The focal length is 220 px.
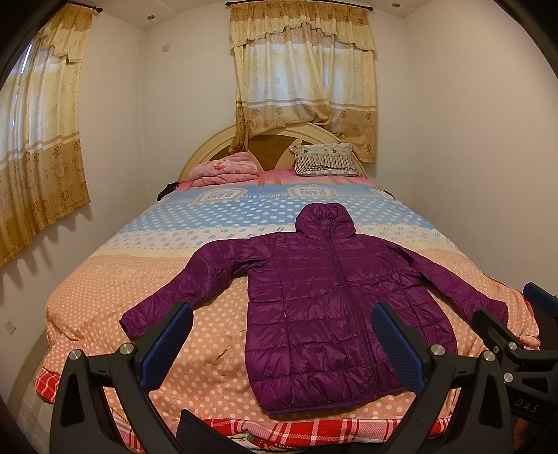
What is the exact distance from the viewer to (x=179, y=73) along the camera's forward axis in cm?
159.0

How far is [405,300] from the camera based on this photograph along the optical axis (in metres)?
0.426

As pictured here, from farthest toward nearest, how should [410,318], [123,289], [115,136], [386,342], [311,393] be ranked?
[115,136], [123,289], [410,318], [311,393], [386,342]

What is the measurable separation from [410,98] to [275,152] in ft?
5.293

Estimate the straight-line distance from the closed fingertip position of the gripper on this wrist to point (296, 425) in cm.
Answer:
24.4

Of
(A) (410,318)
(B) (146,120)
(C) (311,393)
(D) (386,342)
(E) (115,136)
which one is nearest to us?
(D) (386,342)

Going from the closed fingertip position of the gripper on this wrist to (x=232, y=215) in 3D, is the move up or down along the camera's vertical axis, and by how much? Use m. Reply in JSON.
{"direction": "up", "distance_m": 0.152}

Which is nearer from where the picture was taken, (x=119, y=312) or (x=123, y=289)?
(x=119, y=312)

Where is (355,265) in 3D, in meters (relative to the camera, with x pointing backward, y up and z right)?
(-0.565, -0.068, 0.205)

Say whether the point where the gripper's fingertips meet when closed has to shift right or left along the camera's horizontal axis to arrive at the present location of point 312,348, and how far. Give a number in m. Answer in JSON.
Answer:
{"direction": "right", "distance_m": 0.056}

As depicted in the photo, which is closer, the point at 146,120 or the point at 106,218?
the point at 106,218

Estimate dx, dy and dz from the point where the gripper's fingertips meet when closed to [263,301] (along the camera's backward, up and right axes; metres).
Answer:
(-0.338, -0.103, -0.038)

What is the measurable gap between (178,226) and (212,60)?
6.252 feet

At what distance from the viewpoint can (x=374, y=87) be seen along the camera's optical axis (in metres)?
1.596

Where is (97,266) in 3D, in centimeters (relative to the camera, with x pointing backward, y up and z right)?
(-59.5, -9.9, -69.8)

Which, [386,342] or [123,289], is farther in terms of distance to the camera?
[123,289]

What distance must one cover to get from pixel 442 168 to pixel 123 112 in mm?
3164

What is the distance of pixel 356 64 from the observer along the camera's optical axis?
1521 millimetres

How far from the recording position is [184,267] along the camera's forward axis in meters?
0.621

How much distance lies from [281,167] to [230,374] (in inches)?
77.19

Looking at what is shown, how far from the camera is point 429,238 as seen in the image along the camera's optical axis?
737 millimetres

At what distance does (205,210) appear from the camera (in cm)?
108.7

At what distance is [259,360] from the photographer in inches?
13.42

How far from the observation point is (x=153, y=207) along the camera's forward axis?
122.5 cm

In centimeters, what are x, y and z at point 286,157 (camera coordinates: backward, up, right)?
(-199.6, 80.3, 5.3)

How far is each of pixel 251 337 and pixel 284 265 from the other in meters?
0.249

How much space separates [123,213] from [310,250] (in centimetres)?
205.1
